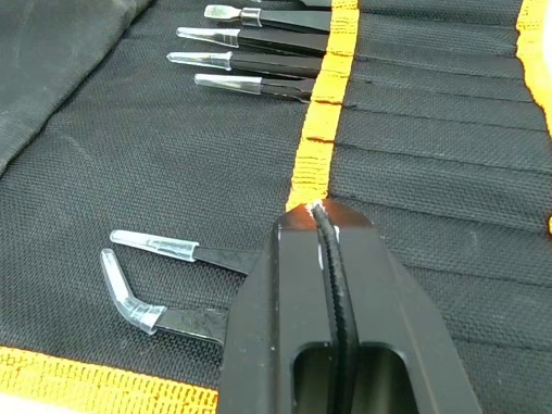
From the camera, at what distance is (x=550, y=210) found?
10.7 centimetres

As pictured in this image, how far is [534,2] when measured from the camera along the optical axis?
0.503 ft

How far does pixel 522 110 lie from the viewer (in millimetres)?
130

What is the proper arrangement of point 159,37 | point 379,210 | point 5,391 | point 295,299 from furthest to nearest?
point 159,37, point 379,210, point 5,391, point 295,299

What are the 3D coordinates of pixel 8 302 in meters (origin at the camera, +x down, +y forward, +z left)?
(0.023, 0.102, 0.064)

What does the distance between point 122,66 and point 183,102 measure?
3.7 centimetres

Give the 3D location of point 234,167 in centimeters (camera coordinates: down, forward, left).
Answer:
(-1.1, 12.2, 1.2)

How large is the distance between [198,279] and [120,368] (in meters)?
0.026

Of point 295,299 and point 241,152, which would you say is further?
point 241,152

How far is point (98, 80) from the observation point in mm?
157

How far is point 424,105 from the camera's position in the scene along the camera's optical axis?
134mm

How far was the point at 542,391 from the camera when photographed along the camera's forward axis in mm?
85

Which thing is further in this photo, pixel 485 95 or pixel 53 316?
pixel 485 95

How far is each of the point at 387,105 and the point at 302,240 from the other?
0.077m

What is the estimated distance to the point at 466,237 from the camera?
0.107m

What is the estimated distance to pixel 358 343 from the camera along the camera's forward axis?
0.193ft

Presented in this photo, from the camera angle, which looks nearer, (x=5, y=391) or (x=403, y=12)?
(x=5, y=391)

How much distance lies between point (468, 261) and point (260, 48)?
105 millimetres

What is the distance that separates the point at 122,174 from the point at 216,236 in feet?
0.123

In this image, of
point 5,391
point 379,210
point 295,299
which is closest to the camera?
point 295,299

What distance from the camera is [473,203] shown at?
110mm

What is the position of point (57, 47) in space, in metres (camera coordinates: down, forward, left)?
(-0.060, 0.156, 0.082)

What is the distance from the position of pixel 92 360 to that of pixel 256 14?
133 mm
